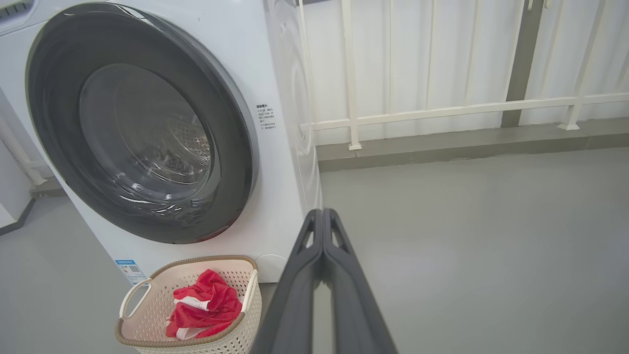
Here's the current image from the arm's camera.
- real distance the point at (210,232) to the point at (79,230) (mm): 1156
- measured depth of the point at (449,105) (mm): 1364
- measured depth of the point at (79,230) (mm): 1198
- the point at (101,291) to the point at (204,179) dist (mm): 656
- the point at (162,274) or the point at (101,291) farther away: point at (101,291)
